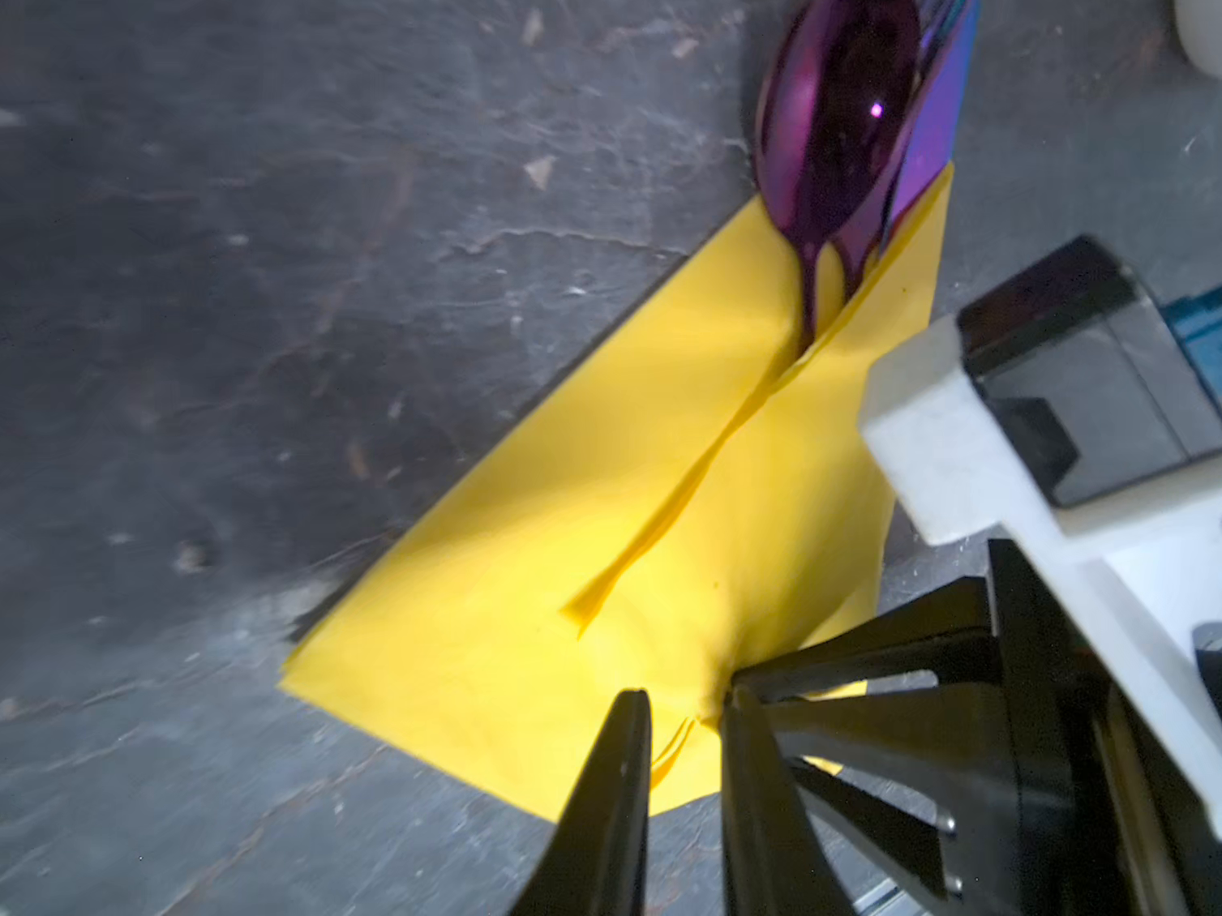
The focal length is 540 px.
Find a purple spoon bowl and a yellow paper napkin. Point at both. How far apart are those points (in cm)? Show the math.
Purple spoon bowl: at (838, 96), depth ≈ 12.1 cm
Yellow paper napkin: at (611, 491), depth ≈ 13.4 cm
Gap in the image plane ≈ 9.9 cm
Depth gap = 13.4 - 12.1 = 1.3 cm
Total distance = √(gap in the image plane² + depth gap²) = √(9.9² + 1.3²) = 10.0 cm
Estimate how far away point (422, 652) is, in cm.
11.9
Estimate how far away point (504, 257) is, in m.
0.113
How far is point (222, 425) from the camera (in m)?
0.098
